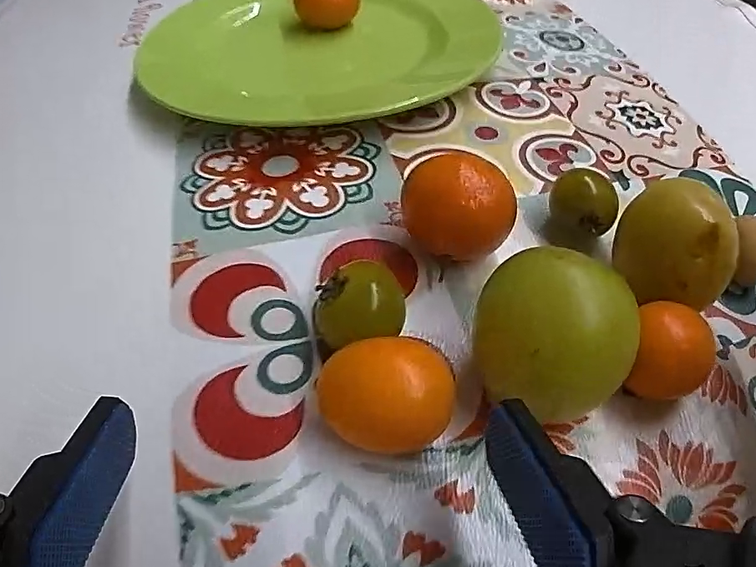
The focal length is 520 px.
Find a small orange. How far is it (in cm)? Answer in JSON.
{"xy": [382, 391], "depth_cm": 12.6}
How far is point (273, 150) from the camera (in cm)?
23.6
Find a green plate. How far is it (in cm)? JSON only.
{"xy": [233, 59], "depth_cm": 28.9}
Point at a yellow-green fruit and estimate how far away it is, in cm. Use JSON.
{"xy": [674, 247], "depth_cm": 13.0}
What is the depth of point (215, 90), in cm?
25.8
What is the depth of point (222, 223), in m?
0.21
